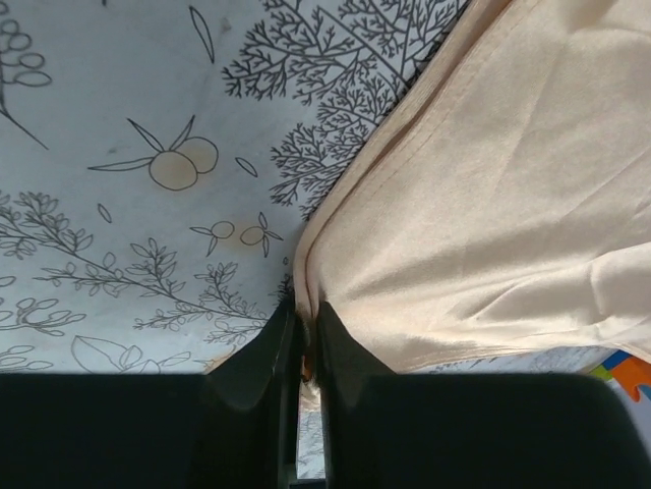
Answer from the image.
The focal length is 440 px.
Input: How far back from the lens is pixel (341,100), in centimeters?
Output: The camera is 10 cm from pixel (341,100).
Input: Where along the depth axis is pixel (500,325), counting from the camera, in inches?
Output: 9 in.
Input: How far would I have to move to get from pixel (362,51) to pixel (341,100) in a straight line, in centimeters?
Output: That's roughly 1 cm.
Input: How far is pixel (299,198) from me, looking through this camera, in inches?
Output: Somewhere near 4 in.
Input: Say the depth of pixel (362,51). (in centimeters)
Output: I'd estimate 9 cm.
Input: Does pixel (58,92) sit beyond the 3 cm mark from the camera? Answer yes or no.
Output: Yes.
